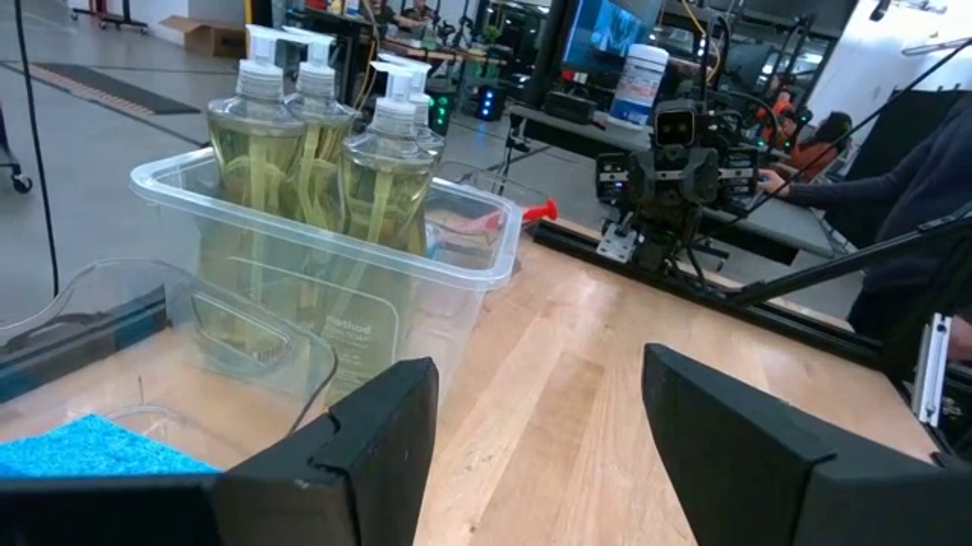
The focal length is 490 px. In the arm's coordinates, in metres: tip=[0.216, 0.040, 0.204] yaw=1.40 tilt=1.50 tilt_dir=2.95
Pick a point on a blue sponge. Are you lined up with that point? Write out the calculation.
Blue sponge: at (88, 448)
Going straight down, the gripper lands: below the picture
Error right in the picture ~ -0.190 m
Error up in the picture ~ 0.116 m
Picture right, in the arm's axes = (cos(yaw), sin(yaw)) = (cos(1.40), sin(1.40)) = (0.170, 0.985)
Picture up, in the arm's axes = (-sin(yaw), cos(yaw)) = (-0.985, 0.170)
Move = error right * picture right + error up * picture up = -0.190 * (0.170, 0.985) + 0.116 * (-0.985, 0.170) = (-0.147, -0.167) m
Target = tip + move = (0.216, 0.040) + (-0.147, -0.167) = (0.069, -0.127) m
Distance to move = sqrt((-0.147)**2 + (-0.167)**2) = 0.222 m
Lined up (within 0.02 m)? 0.222 >= 0.02, so no
